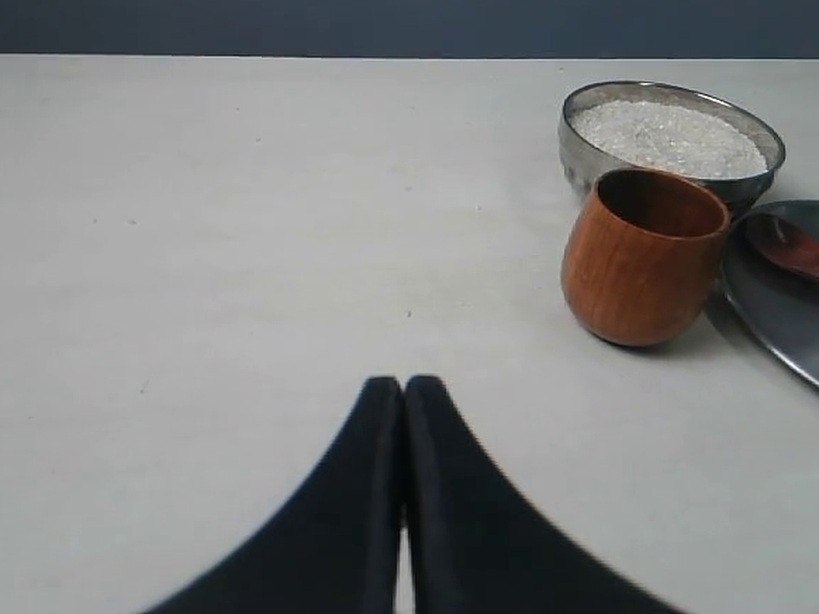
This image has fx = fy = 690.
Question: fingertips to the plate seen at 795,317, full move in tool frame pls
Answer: Using the gripper's own axes, the move from the fingertips to the plate seen at 795,317 is 21.9 cm to the right, 10.0 cm down and 24.5 cm forward.

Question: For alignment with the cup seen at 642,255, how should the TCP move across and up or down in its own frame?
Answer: The sideways and vertical offset from the gripper's axis to the cup seen at 642,255 is 11.4 cm to the right and 4.7 cm down.

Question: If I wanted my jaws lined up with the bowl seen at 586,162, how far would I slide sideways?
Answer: About 11.5 cm to the right, I think.

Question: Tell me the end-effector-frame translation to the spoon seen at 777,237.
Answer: It's 23.7 cm to the right, 7.7 cm down and 31.0 cm forward in the gripper's frame.

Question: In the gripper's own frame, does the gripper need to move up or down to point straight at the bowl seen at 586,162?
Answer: In gripper coordinates, pointing straight at the bowl seen at 586,162 requires the gripper to move down.

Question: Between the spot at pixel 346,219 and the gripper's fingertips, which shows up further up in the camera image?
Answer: In the camera image, the spot at pixel 346,219 appears further up.

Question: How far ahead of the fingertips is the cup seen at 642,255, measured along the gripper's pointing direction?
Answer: Looks like 20.3 cm.

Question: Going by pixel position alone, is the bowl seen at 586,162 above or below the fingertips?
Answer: The bowl seen at 586,162 appears above the fingertips in the picture.

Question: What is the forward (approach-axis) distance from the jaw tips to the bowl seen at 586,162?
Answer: It's 31.3 cm.

